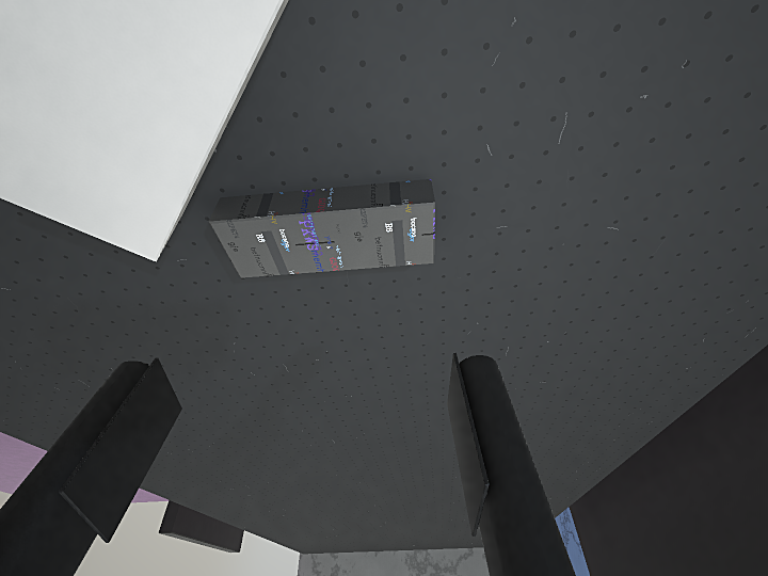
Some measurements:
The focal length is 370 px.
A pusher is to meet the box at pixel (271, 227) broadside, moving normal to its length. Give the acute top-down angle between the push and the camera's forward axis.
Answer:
5°
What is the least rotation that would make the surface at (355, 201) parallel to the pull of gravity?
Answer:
0°
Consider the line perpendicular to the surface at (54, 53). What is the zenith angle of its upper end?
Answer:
0°
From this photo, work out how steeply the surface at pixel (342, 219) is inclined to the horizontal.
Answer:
0°
